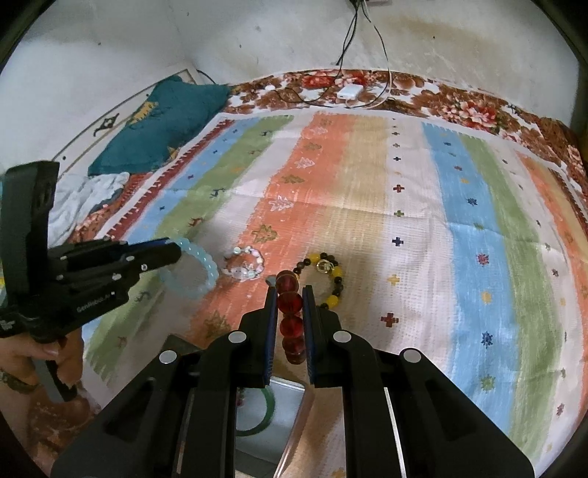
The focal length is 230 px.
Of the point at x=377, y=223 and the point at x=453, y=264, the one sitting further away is the point at x=377, y=223.
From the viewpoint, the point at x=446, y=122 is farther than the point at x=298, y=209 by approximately 14.3 centimetres.
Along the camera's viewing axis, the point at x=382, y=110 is 57.1 centimetres out.
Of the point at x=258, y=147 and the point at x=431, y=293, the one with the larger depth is the point at x=258, y=147.
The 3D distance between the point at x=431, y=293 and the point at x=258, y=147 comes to 48.5 centimetres.
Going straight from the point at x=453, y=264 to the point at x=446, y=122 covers 53.0 centimetres.
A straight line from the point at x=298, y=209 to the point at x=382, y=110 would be 48.9 centimetres long.
